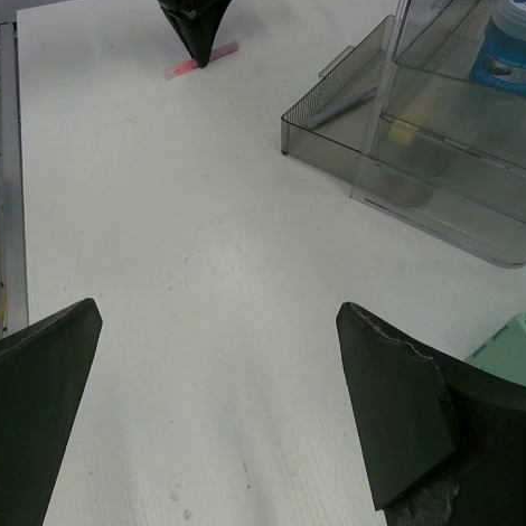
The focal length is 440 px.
Please estimate how far the organizer at pixel 486,167 lies ahead of the gripper tips along its pointing axis. Reply in plain English.
Answer:
202 millimetres from the fingertips.
For alignment with the organizer at pixel 486,167, what lateral step should the arm take? Reply in plain English.
Answer:
Around 206 millimetres to the right.
